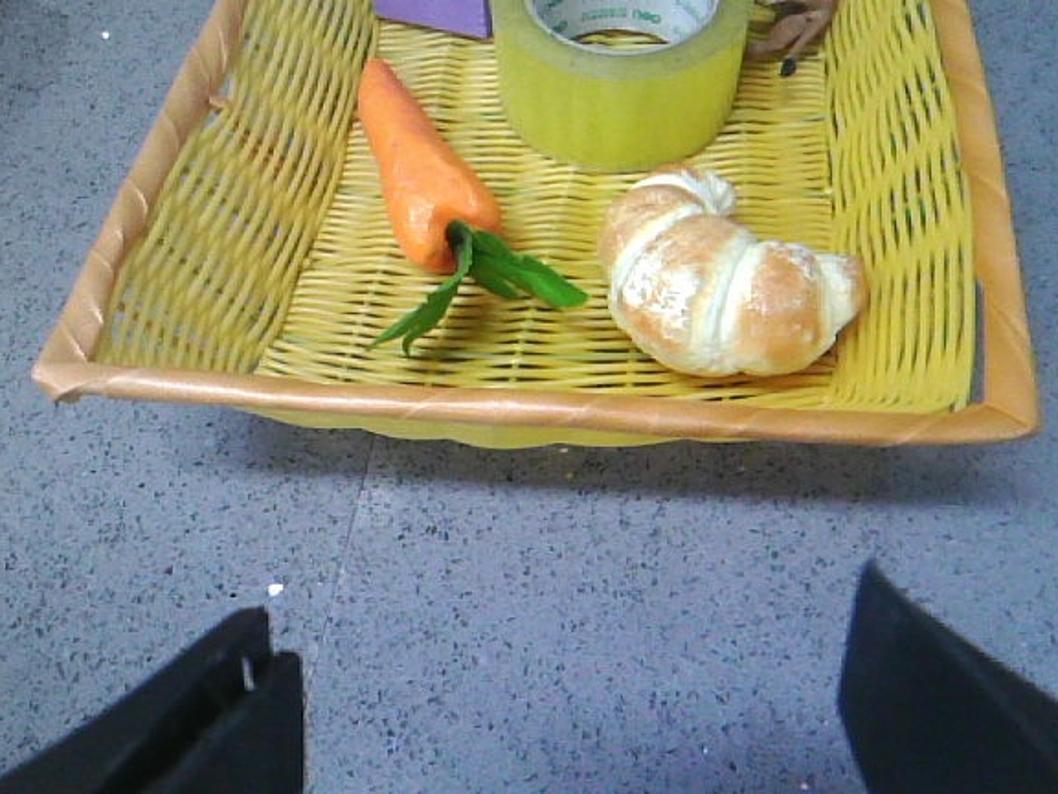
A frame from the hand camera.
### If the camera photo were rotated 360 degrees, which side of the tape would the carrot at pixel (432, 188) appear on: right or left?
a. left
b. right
a

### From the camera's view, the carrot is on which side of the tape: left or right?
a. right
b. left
b

